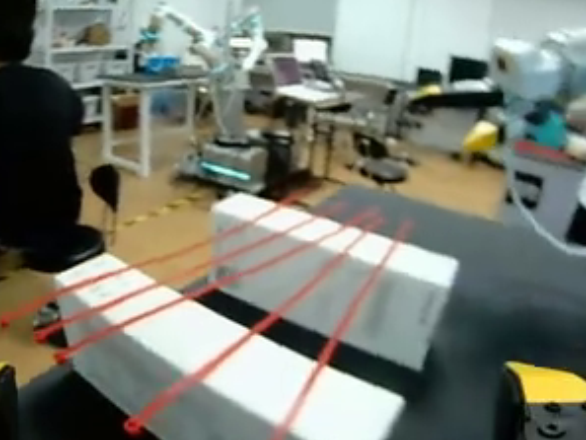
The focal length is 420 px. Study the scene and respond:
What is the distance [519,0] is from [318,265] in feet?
16.003

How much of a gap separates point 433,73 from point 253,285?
4.707 m

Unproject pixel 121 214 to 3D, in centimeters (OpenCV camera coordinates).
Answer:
(-107.9, -2.8, 248.8)

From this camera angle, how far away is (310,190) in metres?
3.162

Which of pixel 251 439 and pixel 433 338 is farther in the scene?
pixel 433 338

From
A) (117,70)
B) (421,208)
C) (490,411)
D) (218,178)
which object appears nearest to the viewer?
(490,411)

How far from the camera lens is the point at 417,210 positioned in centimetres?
85.4

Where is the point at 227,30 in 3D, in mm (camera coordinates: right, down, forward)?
(-497, -1489, 3027)

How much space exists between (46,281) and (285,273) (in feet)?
5.703

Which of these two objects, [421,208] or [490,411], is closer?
[490,411]

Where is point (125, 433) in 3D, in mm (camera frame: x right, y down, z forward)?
(-137, 184, 302)

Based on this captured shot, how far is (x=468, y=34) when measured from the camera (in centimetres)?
425.5

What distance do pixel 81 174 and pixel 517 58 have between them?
10.908 feet

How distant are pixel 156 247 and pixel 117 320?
6.518 feet

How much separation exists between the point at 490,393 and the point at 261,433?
284mm

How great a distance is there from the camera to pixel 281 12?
5587 mm

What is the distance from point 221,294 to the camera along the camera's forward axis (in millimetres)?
513

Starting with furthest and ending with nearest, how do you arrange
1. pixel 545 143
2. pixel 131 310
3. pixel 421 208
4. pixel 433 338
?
pixel 545 143 > pixel 421 208 > pixel 433 338 > pixel 131 310

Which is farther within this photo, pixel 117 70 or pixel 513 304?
pixel 117 70

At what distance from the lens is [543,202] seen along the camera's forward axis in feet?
5.222

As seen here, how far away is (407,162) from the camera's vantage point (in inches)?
164.30

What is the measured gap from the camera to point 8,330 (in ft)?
4.532

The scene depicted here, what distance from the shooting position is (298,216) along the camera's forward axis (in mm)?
489
